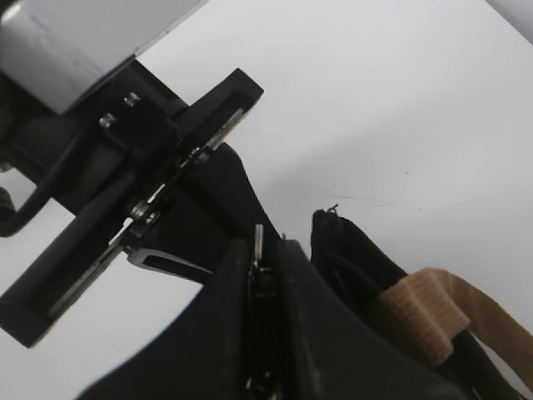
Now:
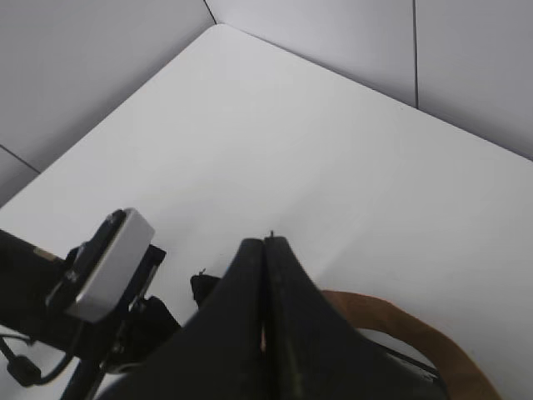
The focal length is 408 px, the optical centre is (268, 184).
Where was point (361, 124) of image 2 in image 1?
[486, 70]
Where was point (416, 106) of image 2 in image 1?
out of view
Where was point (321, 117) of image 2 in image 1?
[438, 43]
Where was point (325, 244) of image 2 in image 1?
[399, 195]
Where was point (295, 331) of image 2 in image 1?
on the gripper
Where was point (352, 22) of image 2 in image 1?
out of view
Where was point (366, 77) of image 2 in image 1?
[507, 16]
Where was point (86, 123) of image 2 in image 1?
out of view
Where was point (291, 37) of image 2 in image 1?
out of view
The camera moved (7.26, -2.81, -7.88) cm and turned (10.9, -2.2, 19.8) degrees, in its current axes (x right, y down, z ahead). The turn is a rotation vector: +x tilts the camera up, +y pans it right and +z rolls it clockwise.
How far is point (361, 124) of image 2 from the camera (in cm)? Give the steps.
In image 1: (486, 70)
Lens distortion: small
Corrected for the turn = (486, 70) rotated by (-10.9, 2.2, -19.8) degrees = (457, 81)
Parallax in x = 457 - 361 = 96 px
Pixels from centre = 457 - 268 = 189 px
Depth = (focal length * move right - pixels from centre * move ahead) / parallax = (408 * 7.26 - 189 * (-7.88)) / 96 = (2962.08 - (-1489.32)) / 96 = 4451.4 / 96 = 46.4 cm
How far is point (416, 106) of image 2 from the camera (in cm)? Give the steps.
In image 1: out of view, so can't triangulate
Depth by eye ~ 48.0 cm
